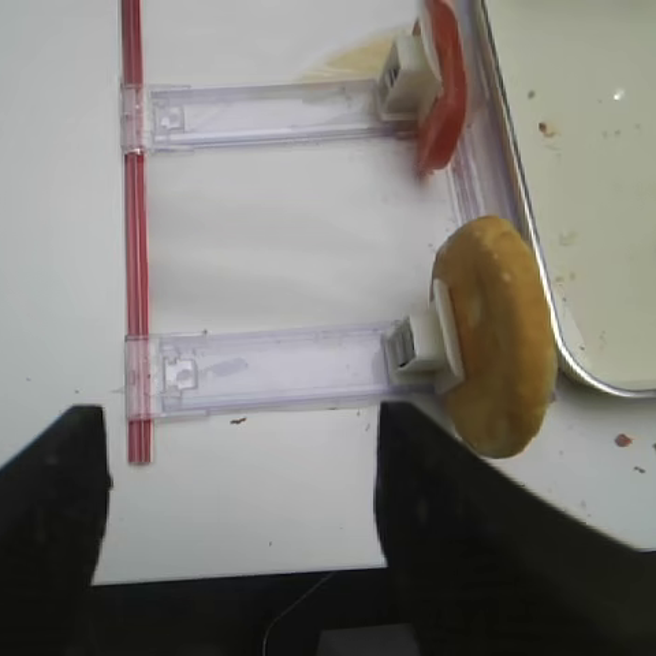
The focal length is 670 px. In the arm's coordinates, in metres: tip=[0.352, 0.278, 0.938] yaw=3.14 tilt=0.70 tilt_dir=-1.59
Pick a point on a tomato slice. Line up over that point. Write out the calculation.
Tomato slice: pixel (454, 88)
Going straight down, the gripper lands at: (234, 493)
Gap right in the picture ≈ 0.099 m
Gap up in the picture ≈ 0.168 m
Picture right, in the arm's axes = (cos(yaw), sin(yaw)) = (cos(3.14), sin(3.14)) = (-1.000, 0.002)
Picture up, in the arm's axes = (-sin(yaw), cos(yaw)) = (-0.002, -1.000)
Move = gap right · picture right + gap up · picture up = 0.099 · (-1.000, 0.002) + 0.168 · (-0.002, -1.000) = (-0.099, -0.168) m
New position = tip + move = (0.352, 0.278) + (-0.099, -0.168) = (0.253, 0.110) m
Length of the move = √((-0.099)² + (-0.168)²) = 0.195 m
Lined up to begin with (within 0.02 m)? 0.195 ≥ 0.02, so no
